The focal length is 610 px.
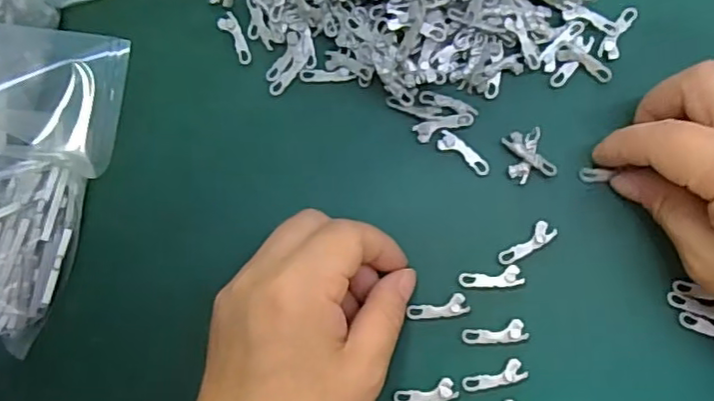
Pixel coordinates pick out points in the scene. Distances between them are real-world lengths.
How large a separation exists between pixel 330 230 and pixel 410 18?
4.05 inches

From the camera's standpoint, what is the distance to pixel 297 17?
1.008ft

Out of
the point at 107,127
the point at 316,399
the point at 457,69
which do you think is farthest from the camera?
the point at 457,69

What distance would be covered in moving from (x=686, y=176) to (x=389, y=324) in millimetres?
130

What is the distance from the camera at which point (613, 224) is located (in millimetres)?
279

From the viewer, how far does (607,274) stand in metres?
0.277

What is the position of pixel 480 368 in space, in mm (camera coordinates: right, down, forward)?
(56, 77, 278)

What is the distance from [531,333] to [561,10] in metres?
0.153

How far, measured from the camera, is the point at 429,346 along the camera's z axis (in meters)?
0.282

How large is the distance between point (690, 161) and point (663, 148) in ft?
0.040

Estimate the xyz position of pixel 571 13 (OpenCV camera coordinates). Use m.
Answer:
(0.102, -0.089, 0.290)

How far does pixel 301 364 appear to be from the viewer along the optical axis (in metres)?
0.225

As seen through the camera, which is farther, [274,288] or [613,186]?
[613,186]

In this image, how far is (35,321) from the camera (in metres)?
0.305

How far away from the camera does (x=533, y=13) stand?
0.291 meters

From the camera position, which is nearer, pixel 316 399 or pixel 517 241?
pixel 316 399

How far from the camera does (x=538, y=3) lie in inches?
11.56

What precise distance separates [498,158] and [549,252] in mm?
50

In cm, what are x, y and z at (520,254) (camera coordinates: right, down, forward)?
(7.6, 2.5, 28.2)

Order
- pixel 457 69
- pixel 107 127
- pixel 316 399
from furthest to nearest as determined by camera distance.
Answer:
1. pixel 457 69
2. pixel 107 127
3. pixel 316 399

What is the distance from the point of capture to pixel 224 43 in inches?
12.37

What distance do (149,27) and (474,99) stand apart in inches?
6.74

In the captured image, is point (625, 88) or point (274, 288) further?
point (625, 88)
